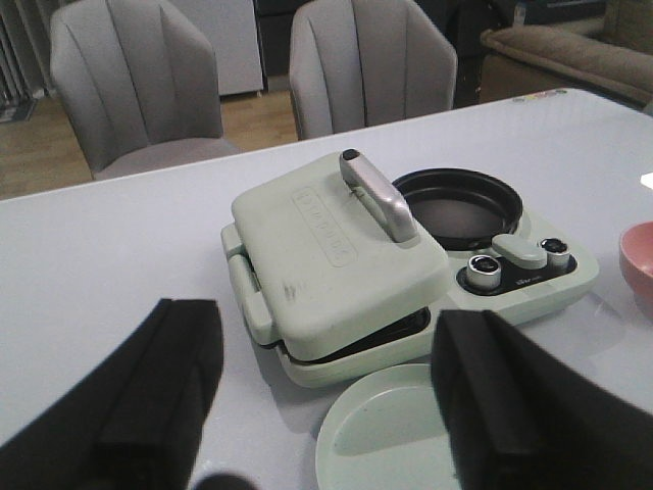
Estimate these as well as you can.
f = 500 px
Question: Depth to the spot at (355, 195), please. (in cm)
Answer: ~53.4 cm

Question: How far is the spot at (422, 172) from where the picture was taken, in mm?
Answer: ~677 mm

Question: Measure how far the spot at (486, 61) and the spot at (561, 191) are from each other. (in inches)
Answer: ~50.9 in

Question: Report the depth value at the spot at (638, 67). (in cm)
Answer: ~140.3 cm

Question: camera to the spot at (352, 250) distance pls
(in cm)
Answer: ~47.0 cm

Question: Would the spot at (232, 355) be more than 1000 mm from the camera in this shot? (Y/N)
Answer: N

